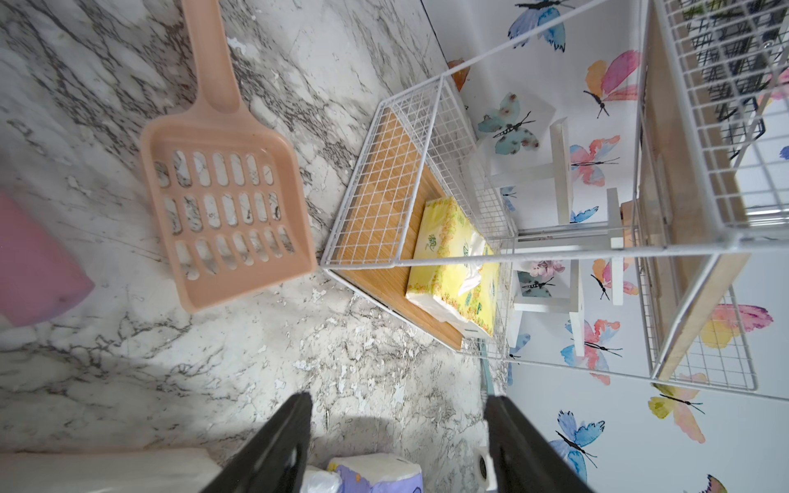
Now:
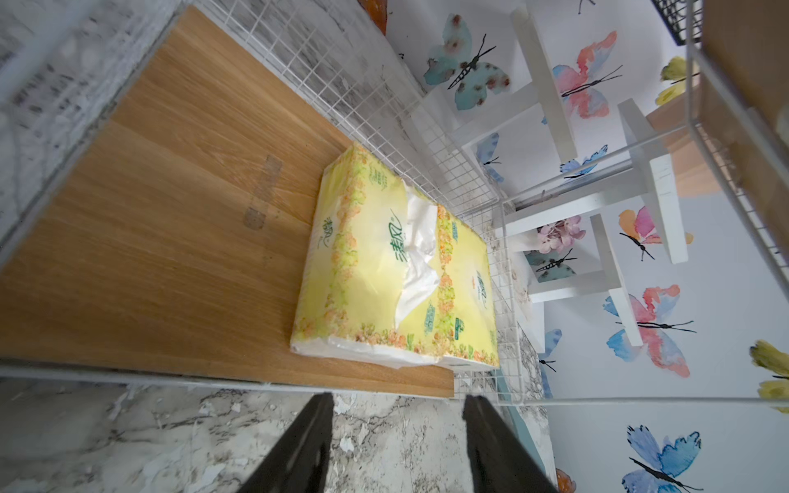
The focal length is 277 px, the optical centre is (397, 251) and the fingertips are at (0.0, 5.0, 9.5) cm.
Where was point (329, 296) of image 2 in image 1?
[435, 276]
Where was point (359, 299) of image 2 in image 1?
[446, 281]
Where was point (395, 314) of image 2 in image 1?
[458, 292]
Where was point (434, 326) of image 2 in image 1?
[469, 303]
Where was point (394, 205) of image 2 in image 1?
[466, 236]
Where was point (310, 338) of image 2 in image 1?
[421, 293]
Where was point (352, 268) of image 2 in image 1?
[446, 265]
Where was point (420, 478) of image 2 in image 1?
[435, 387]
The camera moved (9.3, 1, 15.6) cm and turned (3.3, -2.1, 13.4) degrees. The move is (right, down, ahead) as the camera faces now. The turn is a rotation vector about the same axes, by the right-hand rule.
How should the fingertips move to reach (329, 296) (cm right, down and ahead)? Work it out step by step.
Match in image 1: (435, 276)
Lens distortion: small
Corrected for the turn = (435, 276) rotated by (-3.3, 2.1, -13.4) degrees = (452, 281)
Disparity in x = 452 - 329 = 123 px
Pixels from centre = 452 - 397 = 55 px
Depth = (focal length · move right - pixels from centre · move ahead) / disparity = (277 · 9.3 - 55 · 15.6) / 123 = (2576.1 - 858) / 123 = 1718.1 / 123 = 14.0 cm
Right of the camera = (x - centre x) · depth / focal length = (329 - 397) · 14.0 / 277 = -3.4 cm
Down from the camera = (y - centre y) · depth / focal length = (296 - 251) · 14.0 / 277 = 2.3 cm
Offset = (right, down, depth) - fingertips = (-3.4, 2.3, 14.0) - (0.0, 5.0, 9.5) = (-3.4, -2.7, 4.5) cm
Would the fingertips close on that exact spot? no
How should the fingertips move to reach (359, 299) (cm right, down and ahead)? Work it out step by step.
Match in image 1: (446, 281)
Lens distortion: small
Corrected for the turn = (446, 281) rotated by (-3.3, 2.1, -13.4) degrees = (464, 284)
Disparity in x = 464 - 359 = 105 px
Pixels from centre = 464 - 397 = 67 px
Depth = (focal length · move right - pixels from centre · move ahead) / disparity = (277 · 9.3 - 67 · 15.6) / 105 = (2576.1 - 1045.2) / 105 = 1530.9 / 105 = 14.6 cm
Right of the camera = (x - centre x) · depth / focal length = (359 - 397) · 14.6 / 277 = -2.0 cm
Down from the camera = (y - centre y) · depth / focal length = (299 - 251) · 14.6 / 277 = 2.5 cm
Offset = (right, down, depth) - fingertips = (-2.0, 2.5, 14.6) - (0.0, 5.0, 9.5) = (-2.0, -2.5, 5.1) cm
Would the fingertips close on that exact spot? no
